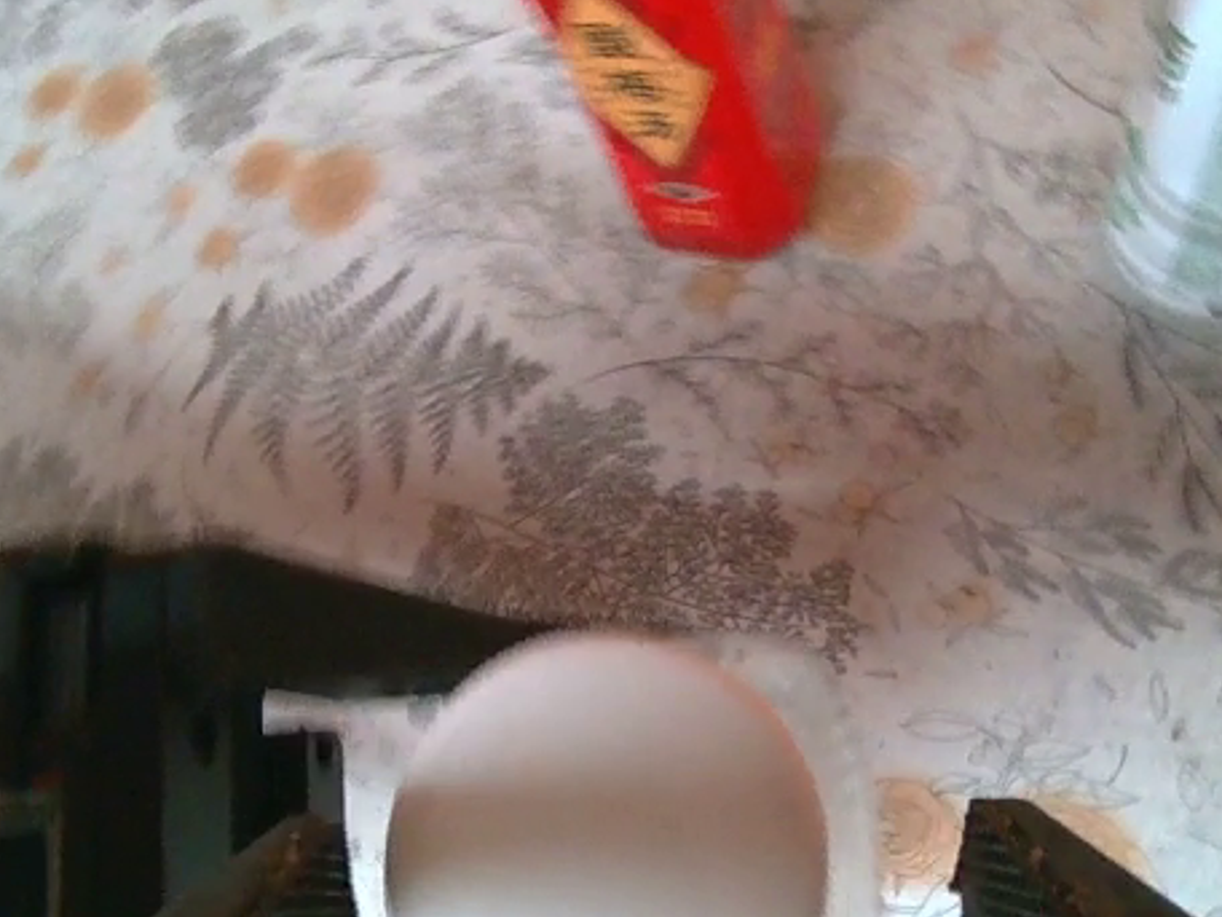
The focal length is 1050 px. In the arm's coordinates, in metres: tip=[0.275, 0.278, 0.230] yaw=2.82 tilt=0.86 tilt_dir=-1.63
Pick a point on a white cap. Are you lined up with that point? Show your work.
White cap: pixel (606, 862)
Spot straight below the gripper: (658, 858)
Error right in the picture ≈ -0.001 m
Error up in the picture ≈ 0.000 m
Picture right, in the arm's axes = (cos(yaw), sin(yaw)) = (cos(2.82), sin(2.82)) = (-0.949, 0.316)
Picture up, in the arm's axes = (-sin(yaw), cos(yaw)) = (-0.316, -0.949)
Move = error right × picture right + error up × picture up = -0.001 × (-0.949, 0.316) + 0.000 × (-0.316, -0.949) = (0.001, 0.000) m
Goal = tip + move = (0.275, 0.278) + (0.001, 0.000) = (0.276, 0.278) m
Length of the move = √(0.001² + 0.000²) = 0.001 m
Lined up (within 0.02 m)? 0.001 < 0.02, so yes
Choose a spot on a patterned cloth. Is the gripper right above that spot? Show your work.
Patterned cloth: pixel (580, 419)
Spot straight below the gripper: (658, 858)
Error right in the picture ≈ -0.090 m
Error up in the picture ≈ 0.152 m
Picture right, in the arm's axes = (cos(yaw), sin(yaw)) = (cos(2.82), sin(2.82)) = (-0.949, 0.316)
Picture up, in the arm's axes = (-sin(yaw), cos(yaw)) = (-0.316, -0.949)
Move = error right × picture right + error up × picture up = -0.090 × (-0.949, 0.316) + 0.152 × (-0.316, -0.949) = (0.037, -0.173) m
Goal = tip + move = (0.275, 0.278) + (0.037, -0.173) = (0.312, 0.105) m
Length of the move = √(0.037² + (-0.173)²) = 0.177 m
Lined up (within 0.02 m)? 0.177 ≥ 0.02, so no
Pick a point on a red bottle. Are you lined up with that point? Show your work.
Red bottle: pixel (660, 44)
Spot straight below the gripper: (658, 858)
Error right in the picture ≈ -0.027 m
Error up in the picture ≈ 0.197 m
Picture right, in the arm's axes = (cos(yaw), sin(yaw)) = (cos(2.82), sin(2.82)) = (-0.949, 0.316)
Picture up, in the arm's axes = (-sin(yaw), cos(yaw)) = (-0.316, -0.949)
Move = error right × picture right + error up × picture up = -0.027 × (-0.949, 0.316) + 0.197 × (-0.316, -0.949) = (-0.037, -0.195) m
Goal = tip + move = (0.275, 0.278) + (-0.037, -0.195) = (0.238, 0.083) m
Length of the move = √((-0.037)² + (-0.195)²) = 0.198 m
Lined up (within 0.02 m)? 0.198 ≥ 0.02, so no
